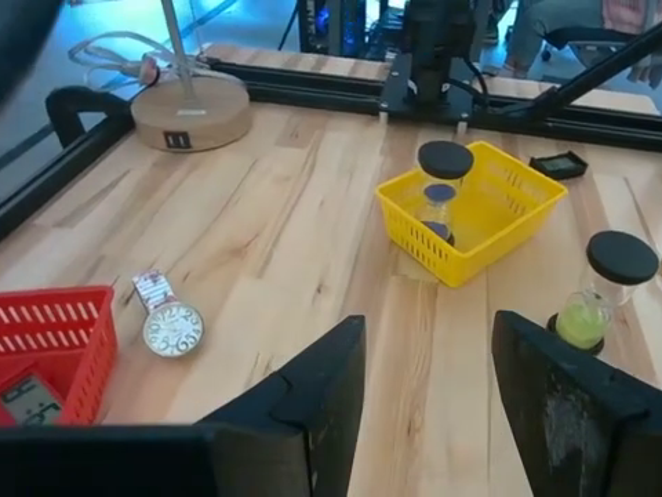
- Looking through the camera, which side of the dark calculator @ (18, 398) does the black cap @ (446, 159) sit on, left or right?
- right
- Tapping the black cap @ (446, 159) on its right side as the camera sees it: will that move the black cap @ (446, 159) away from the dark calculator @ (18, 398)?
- no
